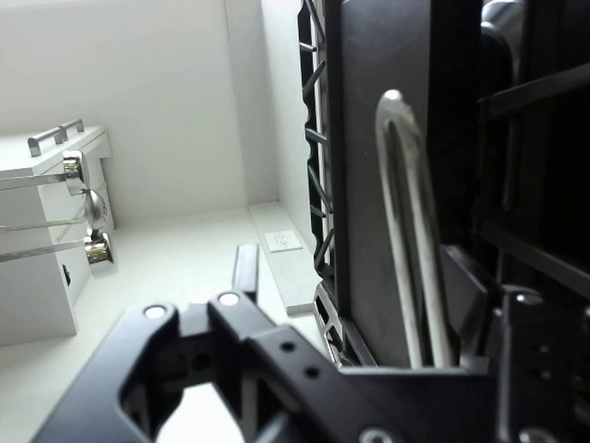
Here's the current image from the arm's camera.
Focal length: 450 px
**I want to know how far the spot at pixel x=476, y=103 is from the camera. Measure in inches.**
roughly 10.8 inches

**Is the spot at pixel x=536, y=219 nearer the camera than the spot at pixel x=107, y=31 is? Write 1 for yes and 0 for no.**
1

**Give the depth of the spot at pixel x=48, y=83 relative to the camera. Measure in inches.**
roughly 49.8 inches

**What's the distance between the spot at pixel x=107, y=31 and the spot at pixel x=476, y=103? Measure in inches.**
roughly 50.0 inches

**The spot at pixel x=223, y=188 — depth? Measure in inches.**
roughly 57.8 inches

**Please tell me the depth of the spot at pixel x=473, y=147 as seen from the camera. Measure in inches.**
roughly 11.1 inches

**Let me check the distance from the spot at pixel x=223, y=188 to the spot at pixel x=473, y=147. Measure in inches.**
roughly 48.6 inches

